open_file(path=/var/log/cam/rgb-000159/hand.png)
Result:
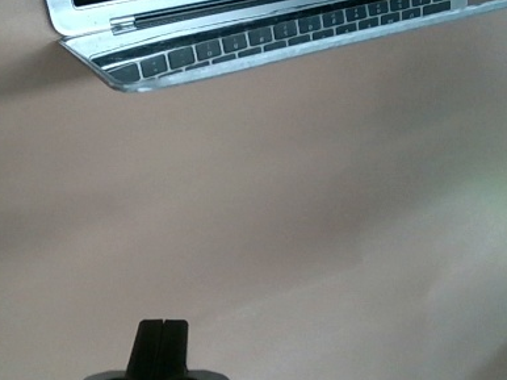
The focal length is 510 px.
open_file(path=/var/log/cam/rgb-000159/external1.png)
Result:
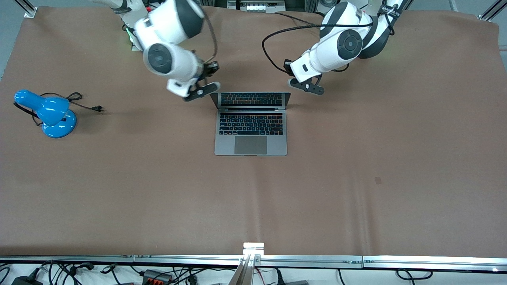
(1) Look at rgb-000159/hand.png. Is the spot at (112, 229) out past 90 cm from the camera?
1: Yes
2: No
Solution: 2: No
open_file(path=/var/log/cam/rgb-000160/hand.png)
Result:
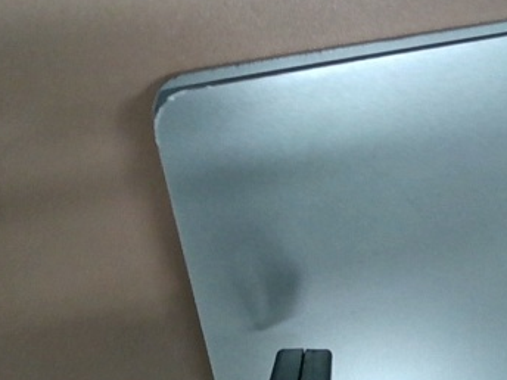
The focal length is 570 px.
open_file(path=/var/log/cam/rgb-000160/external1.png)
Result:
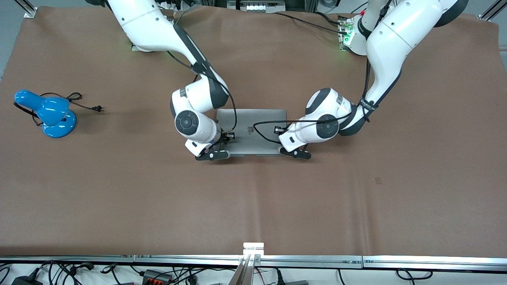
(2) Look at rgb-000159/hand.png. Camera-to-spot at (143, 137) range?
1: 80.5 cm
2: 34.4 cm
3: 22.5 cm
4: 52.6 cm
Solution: 2: 34.4 cm
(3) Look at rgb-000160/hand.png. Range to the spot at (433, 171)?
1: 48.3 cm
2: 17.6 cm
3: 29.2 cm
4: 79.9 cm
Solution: 2: 17.6 cm
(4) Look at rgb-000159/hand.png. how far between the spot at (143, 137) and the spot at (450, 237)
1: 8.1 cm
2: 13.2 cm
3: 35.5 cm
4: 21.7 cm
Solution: 3: 35.5 cm
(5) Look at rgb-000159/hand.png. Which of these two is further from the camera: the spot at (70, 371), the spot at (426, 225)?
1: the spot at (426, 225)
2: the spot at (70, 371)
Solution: 1: the spot at (426, 225)
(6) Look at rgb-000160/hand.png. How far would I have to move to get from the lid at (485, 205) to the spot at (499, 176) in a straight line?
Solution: 1.1 cm.
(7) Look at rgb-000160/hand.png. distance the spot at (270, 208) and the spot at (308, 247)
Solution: 1.8 cm.
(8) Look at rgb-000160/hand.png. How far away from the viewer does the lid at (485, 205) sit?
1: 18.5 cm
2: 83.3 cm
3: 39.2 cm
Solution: 1: 18.5 cm
